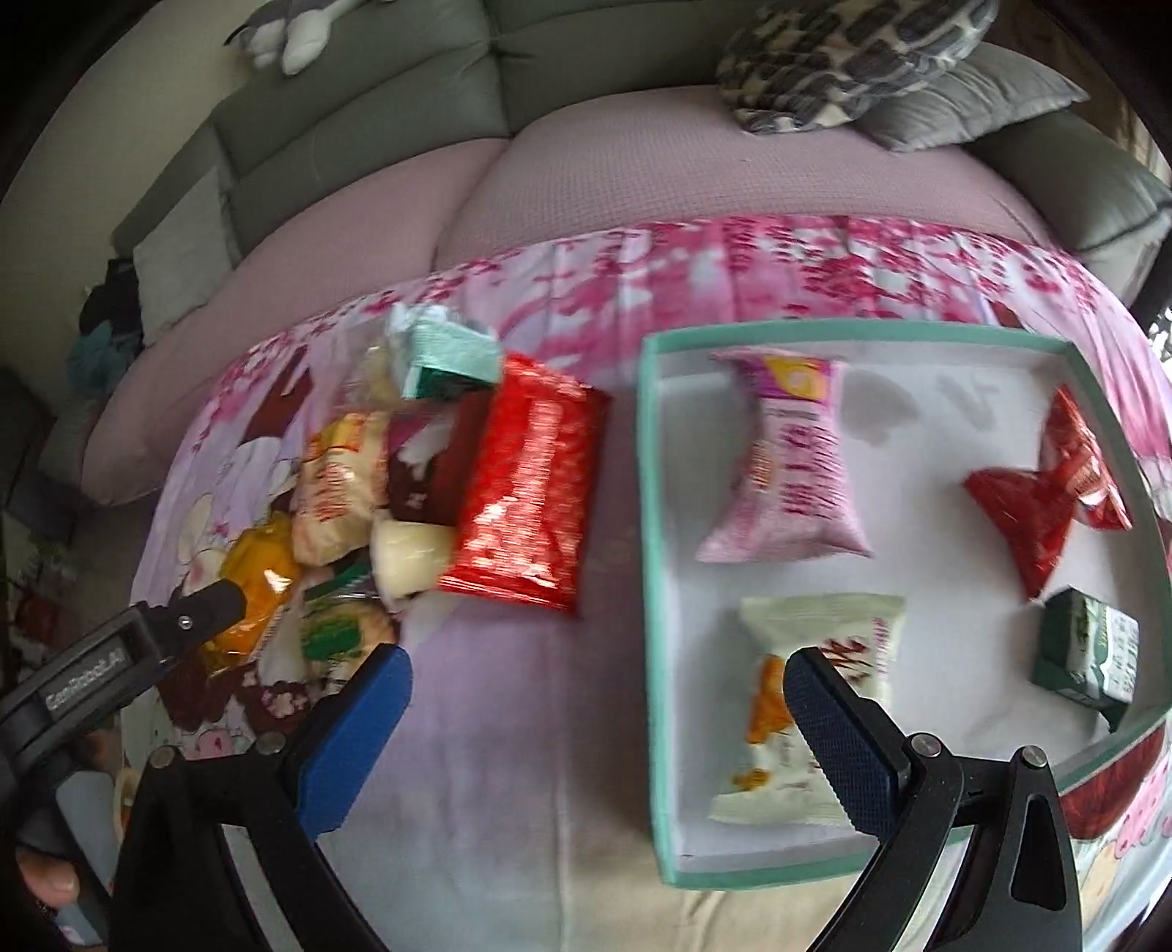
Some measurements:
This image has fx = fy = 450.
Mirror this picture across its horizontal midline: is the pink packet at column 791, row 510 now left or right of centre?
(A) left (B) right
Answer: B
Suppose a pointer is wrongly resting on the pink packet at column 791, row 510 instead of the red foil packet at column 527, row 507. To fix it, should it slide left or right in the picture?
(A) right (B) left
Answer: B
